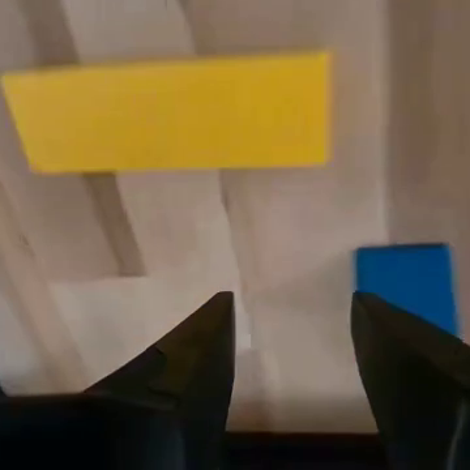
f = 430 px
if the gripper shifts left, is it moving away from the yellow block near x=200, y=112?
no
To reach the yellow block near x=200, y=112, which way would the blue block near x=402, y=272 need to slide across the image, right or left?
left
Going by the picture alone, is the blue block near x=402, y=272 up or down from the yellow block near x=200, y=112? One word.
down
